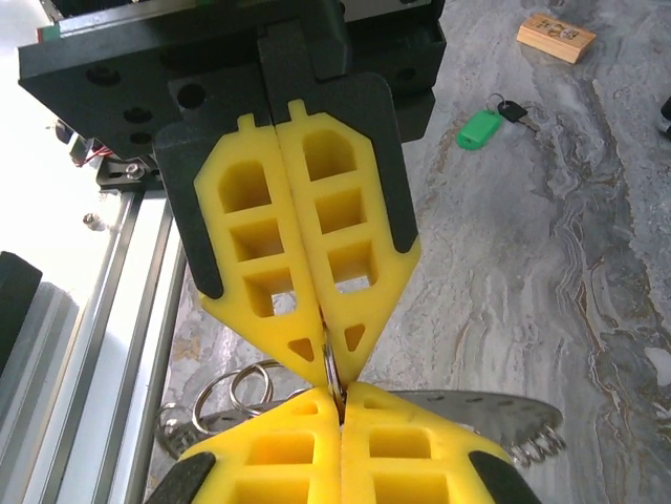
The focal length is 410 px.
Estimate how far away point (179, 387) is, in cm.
24.4
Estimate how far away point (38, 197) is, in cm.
33.5
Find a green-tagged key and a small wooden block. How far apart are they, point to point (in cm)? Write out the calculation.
Green-tagged key: at (483, 125), depth ≈ 33.1 cm
Small wooden block: at (564, 41), depth ≈ 36.1 cm
Difference across the image ≈ 11.9 cm
Depth difference = 36.1 − 33.1 = 3.0 cm
Total distance = √(difference across the image² + depth difference²) = √(11.9² + 3.0²) = 12.3 cm
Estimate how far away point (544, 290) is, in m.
0.257
